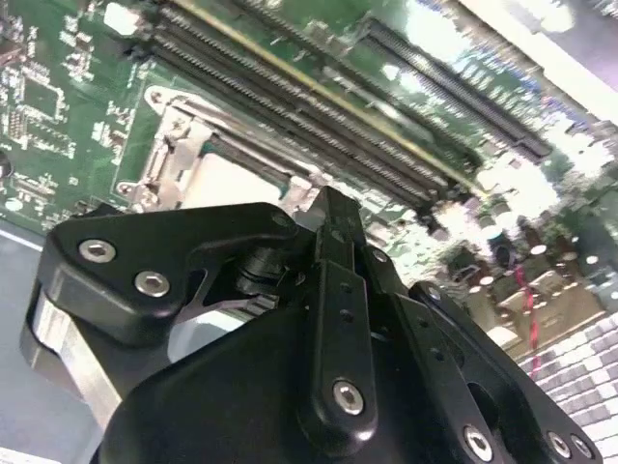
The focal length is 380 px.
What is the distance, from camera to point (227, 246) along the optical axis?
0.317 feet

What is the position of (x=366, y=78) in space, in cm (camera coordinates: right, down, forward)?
(2.3, -5.9, 15.0)

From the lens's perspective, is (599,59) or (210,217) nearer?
(599,59)

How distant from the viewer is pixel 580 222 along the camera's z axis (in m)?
0.183

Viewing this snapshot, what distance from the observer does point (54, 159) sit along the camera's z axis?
18.8cm

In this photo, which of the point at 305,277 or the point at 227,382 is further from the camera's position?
the point at 305,277

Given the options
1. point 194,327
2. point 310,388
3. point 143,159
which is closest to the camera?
point 310,388

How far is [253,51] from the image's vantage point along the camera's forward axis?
0.477 feet

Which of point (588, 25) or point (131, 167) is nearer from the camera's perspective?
point (588, 25)

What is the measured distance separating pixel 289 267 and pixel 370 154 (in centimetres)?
7.7

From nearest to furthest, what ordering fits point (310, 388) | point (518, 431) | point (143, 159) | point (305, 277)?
1. point (310, 388)
2. point (518, 431)
3. point (305, 277)
4. point (143, 159)

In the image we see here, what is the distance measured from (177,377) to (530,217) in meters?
0.180

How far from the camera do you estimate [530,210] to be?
18.1 centimetres

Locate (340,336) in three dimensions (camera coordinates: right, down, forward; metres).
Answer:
(0.007, 0.022, 0.077)

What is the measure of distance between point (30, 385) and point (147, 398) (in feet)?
0.541

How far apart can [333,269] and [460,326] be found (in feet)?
0.141

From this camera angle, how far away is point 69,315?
2.79 inches

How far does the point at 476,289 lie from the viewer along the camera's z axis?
20.1 cm

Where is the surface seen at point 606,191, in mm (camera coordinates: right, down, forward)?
(136, -17, 171)

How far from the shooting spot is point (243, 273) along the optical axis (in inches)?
4.33

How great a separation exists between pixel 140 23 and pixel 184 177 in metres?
0.067

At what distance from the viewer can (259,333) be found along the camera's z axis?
0.258 ft

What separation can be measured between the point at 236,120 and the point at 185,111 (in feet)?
0.070
